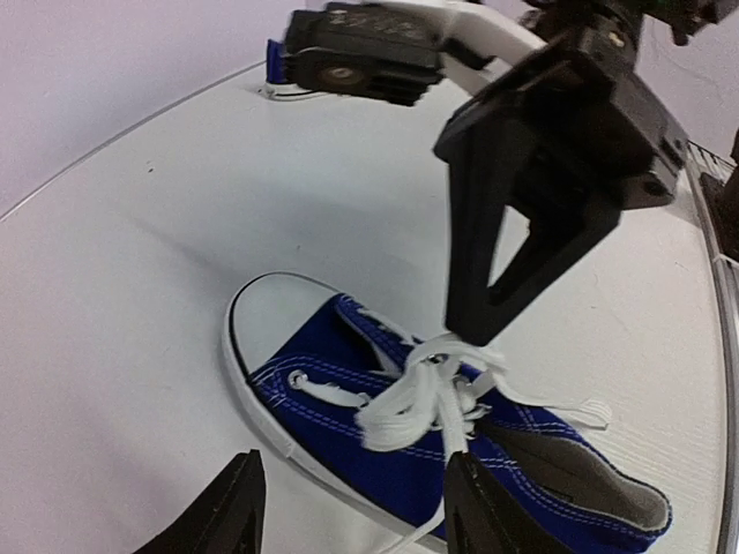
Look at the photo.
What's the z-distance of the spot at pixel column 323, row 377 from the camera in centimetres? 18.5cm.
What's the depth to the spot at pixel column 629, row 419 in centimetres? 20.7cm.
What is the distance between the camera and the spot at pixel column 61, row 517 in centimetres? 14.8cm.
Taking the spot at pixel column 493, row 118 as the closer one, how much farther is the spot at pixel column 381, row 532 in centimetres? 4.3cm.
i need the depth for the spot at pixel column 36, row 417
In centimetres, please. 18.6cm.
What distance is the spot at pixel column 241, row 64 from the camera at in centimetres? 62.6cm.
